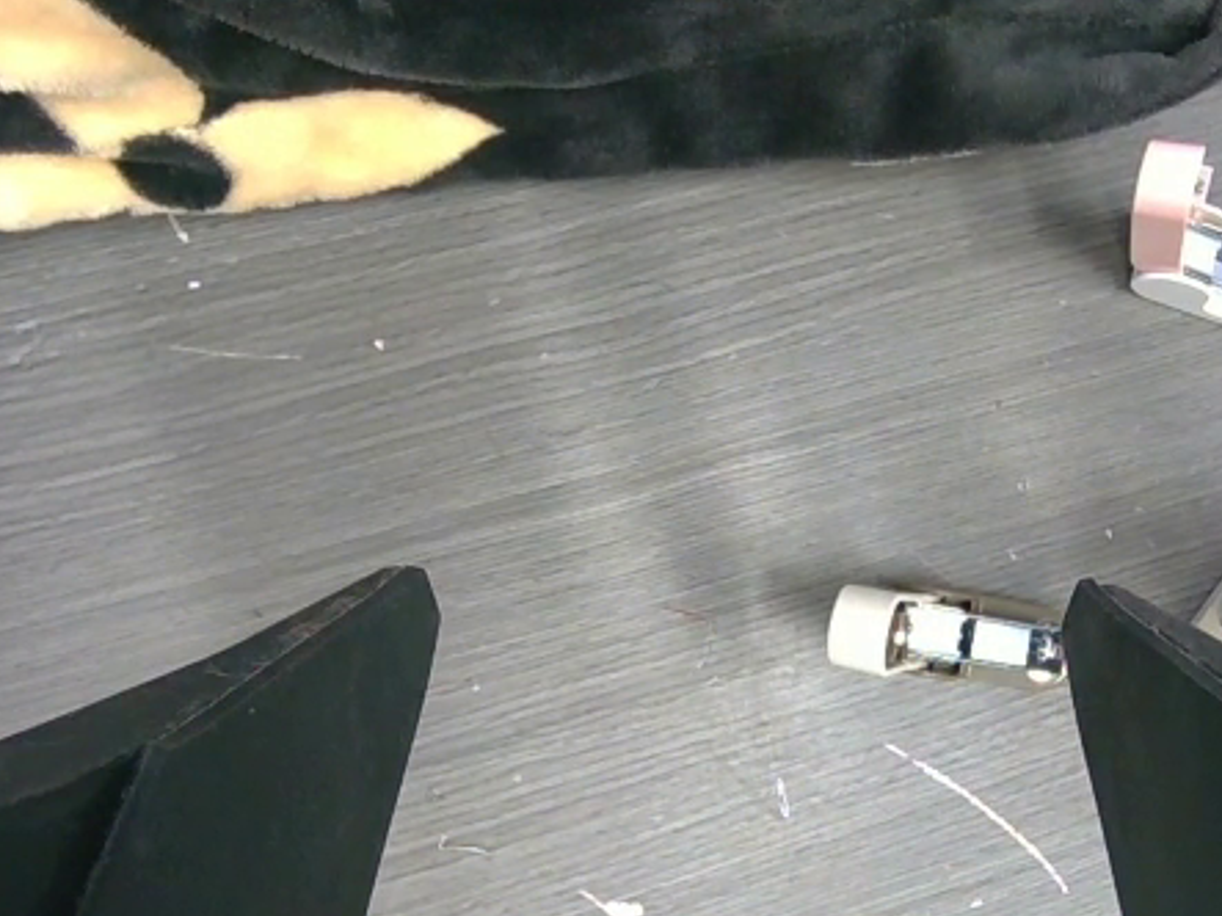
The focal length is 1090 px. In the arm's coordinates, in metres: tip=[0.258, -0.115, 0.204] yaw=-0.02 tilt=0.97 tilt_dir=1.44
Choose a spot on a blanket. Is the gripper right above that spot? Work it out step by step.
Blanket: pixel (194, 9)
Going straight down, the gripper lands at: (656, 572)
Error right in the image: about -0.106 m
Error up in the image: about 0.120 m
Image right, in the arm's axes = (cos(yaw), sin(yaw)) = (cos(-0.02), sin(-0.02)) = (1.000, -0.020)
Image up, in the arm's axes = (-sin(yaw), cos(yaw)) = (0.020, 1.000)
Move = error right * image right + error up * image up = -0.106 * (1.000, -0.020) + 0.120 * (0.020, 1.000) = (-0.104, 0.122) m
New position = tip + move = (0.258, -0.115) + (-0.104, 0.122) = (0.154, 0.007) m
Distance to move = sqrt((-0.104)^2 + 0.122^2) = 0.160 m
Lined up (within 0.02 m)? 0.160 >= 0.02, so no
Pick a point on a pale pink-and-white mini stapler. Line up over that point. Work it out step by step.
Pale pink-and-white mini stapler: pixel (1187, 266)
Going straight down, the gripper lands at: (656, 572)
Error right in the image: about 0.165 m
Error up in the image: about 0.098 m
Image right, in the arm's axes = (cos(yaw), sin(yaw)) = (cos(-0.02), sin(-0.02)) = (1.000, -0.020)
Image up, in the arm's axes = (-sin(yaw), cos(yaw)) = (0.020, 1.000)
Move = error right * image right + error up * image up = 0.165 * (1.000, -0.020) + 0.098 * (0.020, 1.000) = (0.167, 0.095) m
New position = tip + move = (0.258, -0.115) + (0.167, 0.095) = (0.425, -0.020) m
Distance to move = sqrt(0.167^2 + 0.095^2) = 0.192 m
Lined up before the move (within 0.02 m)? 0.192 >= 0.02, so no
